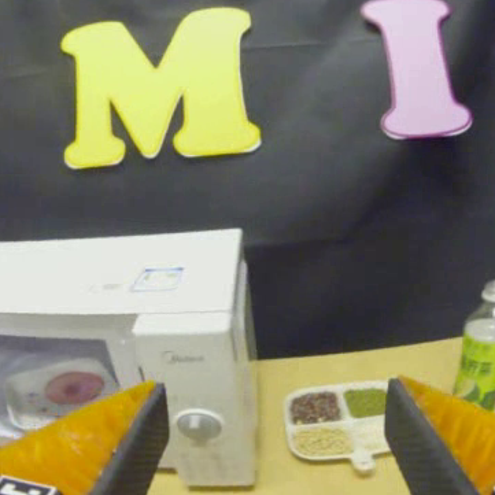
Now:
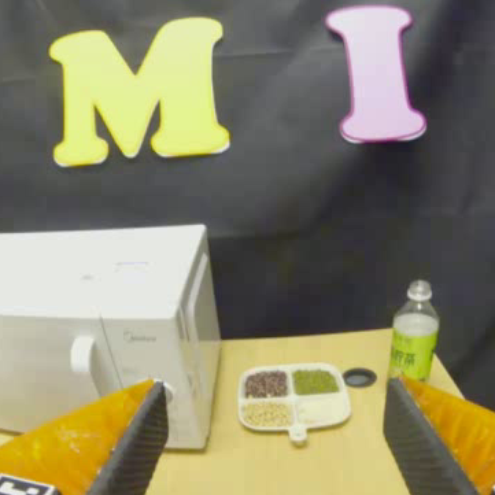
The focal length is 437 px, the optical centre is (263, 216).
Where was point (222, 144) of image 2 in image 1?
[253, 143]
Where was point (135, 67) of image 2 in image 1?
[155, 60]
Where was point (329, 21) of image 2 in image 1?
[365, 11]
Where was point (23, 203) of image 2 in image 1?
[30, 210]
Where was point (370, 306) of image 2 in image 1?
[421, 317]
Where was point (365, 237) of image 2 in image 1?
[409, 243]
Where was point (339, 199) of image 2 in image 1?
[381, 202]
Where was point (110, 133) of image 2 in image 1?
[128, 132]
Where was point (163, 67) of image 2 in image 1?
[187, 60]
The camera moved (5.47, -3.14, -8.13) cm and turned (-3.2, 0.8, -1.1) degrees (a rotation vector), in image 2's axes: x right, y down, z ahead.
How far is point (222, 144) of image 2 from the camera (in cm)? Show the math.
In image 1: (253, 143)
Lens distortion: too large to triangulate
Depth ≈ 82.6 cm
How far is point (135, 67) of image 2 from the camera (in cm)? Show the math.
In image 1: (155, 60)
Lens distortion: too large to triangulate
Depth ≈ 76.1 cm
